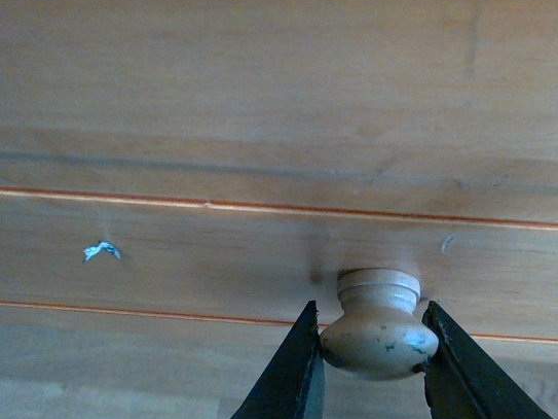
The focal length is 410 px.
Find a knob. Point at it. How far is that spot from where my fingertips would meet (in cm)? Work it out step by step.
Where the fingertips would meet: pixel (361, 312), depth: about 10.0 cm
Knob: pixel (377, 335), depth: about 7.8 cm
Forward = object depth - fingertip depth = 7.8 - 10.0 = -2.2 cm
Right of the fingertips: about 0.1 cm
Down from the fingertips: about -0.1 cm
Straight-line distance = sqrt(forward^2 + right^2 + down^2) = sqrt((-2.2)^2 + 0.1^2 + (-0.1)^2) = 2.2 cm
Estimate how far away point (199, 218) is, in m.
0.07
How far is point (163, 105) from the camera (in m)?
0.05
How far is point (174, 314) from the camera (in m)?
0.12
